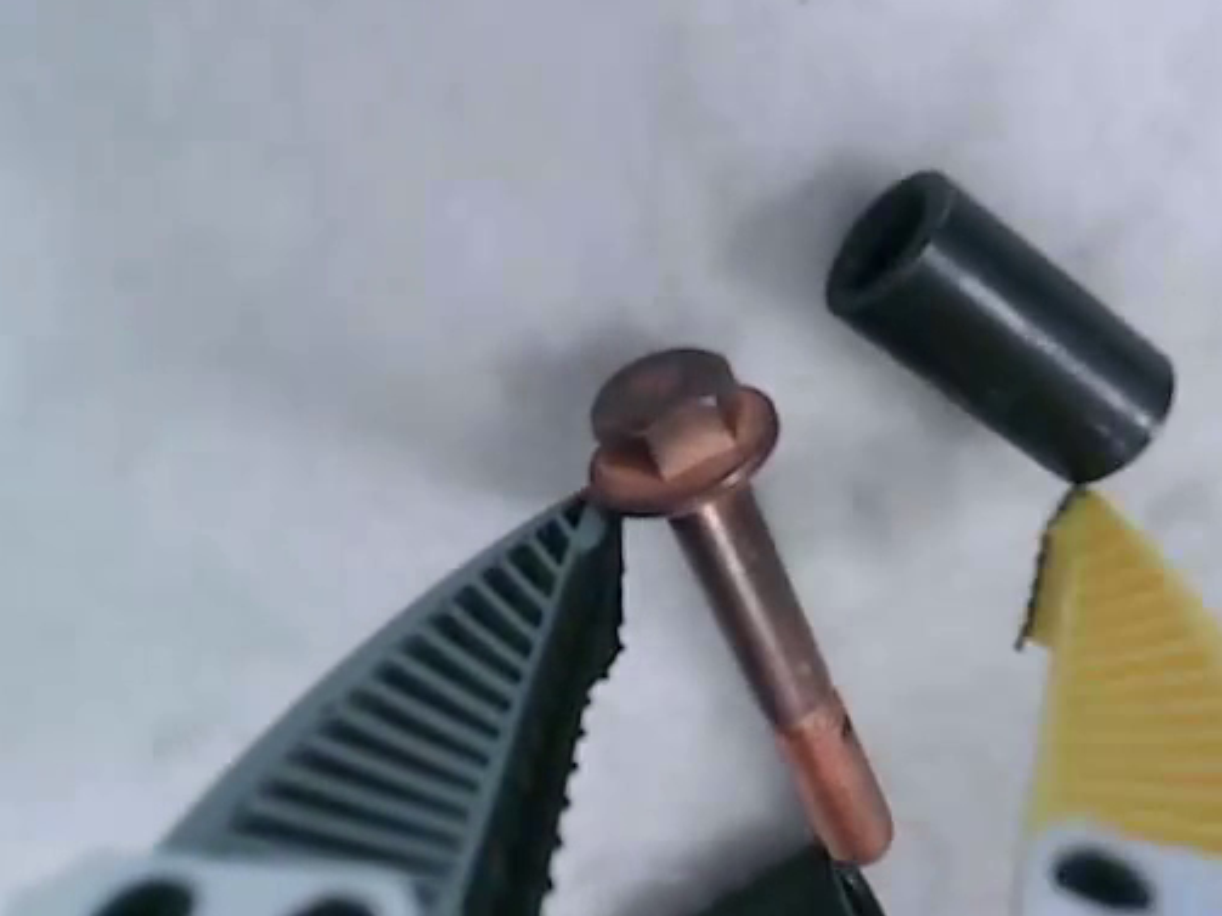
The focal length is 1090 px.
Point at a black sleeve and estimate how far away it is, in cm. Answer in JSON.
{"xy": [999, 363], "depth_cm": 11.5}
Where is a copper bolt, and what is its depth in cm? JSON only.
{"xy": [732, 567], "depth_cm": 11.9}
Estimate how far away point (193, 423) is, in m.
0.12
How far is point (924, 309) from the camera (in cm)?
11.2
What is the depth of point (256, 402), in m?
0.12
